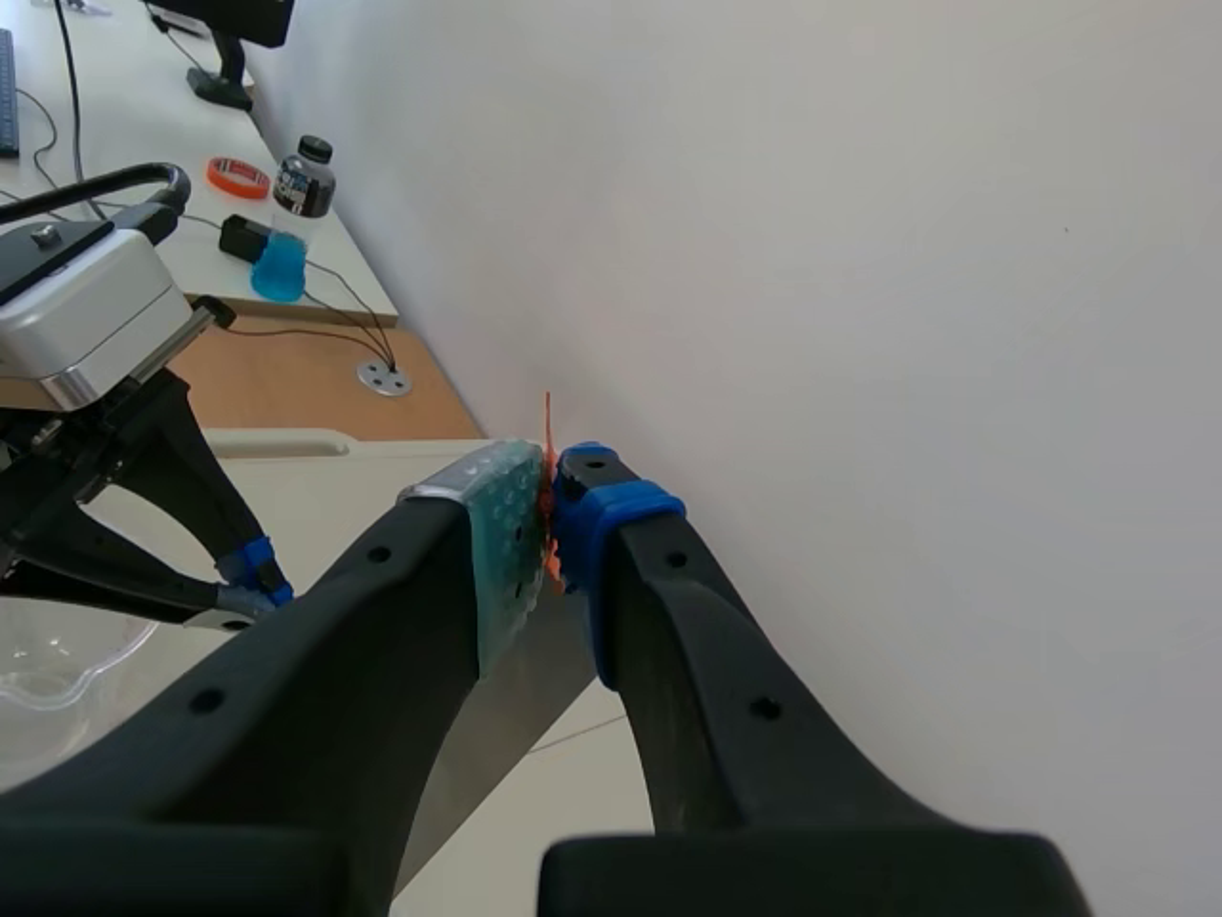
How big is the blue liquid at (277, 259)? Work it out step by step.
True span ≈ 8.9 cm
Edges: (277, 234), (277, 300)
Apparent span = 300 - 234 = 66 px
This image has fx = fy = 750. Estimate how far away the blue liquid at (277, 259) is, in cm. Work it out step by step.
Depth = focal length · true span / apparent span = 750 · 8.9 / 66 = 101.1 cm
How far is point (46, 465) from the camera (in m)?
0.23
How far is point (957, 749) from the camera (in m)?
0.60
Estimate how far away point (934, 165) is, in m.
0.60
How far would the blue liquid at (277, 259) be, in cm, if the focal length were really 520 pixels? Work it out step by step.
Depth = focal length · true span / apparent span = 520 · 8.9 / 66 = 70.1 cm
